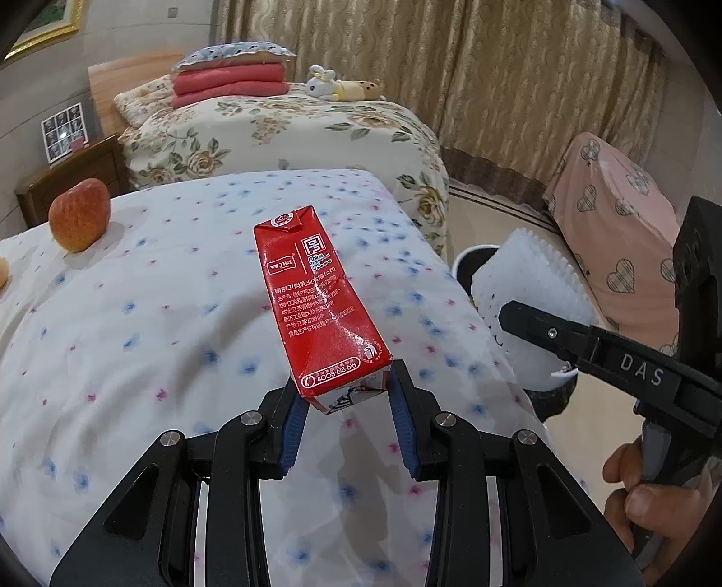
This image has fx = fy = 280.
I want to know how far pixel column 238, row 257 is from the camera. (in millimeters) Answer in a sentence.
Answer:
Measured from the camera, pixel column 238, row 257 is 232 millimeters away.
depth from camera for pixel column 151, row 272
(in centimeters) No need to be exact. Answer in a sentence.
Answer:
The estimated depth of pixel column 151, row 272 from the camera is 21 centimeters.
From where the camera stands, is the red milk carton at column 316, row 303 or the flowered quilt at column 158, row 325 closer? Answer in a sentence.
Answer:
Of the two, the red milk carton at column 316, row 303 and the flowered quilt at column 158, row 325, the one nearest the camera is the red milk carton.
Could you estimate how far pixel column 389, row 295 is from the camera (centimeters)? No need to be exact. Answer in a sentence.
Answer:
The distance between the lens and pixel column 389, row 295 is 22 centimeters.
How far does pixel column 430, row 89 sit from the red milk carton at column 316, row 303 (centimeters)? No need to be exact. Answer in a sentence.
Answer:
Between the red milk carton at column 316, row 303 and pixel column 430, row 89, the distance is 199 centimeters.
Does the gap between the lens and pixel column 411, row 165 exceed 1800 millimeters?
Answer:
no
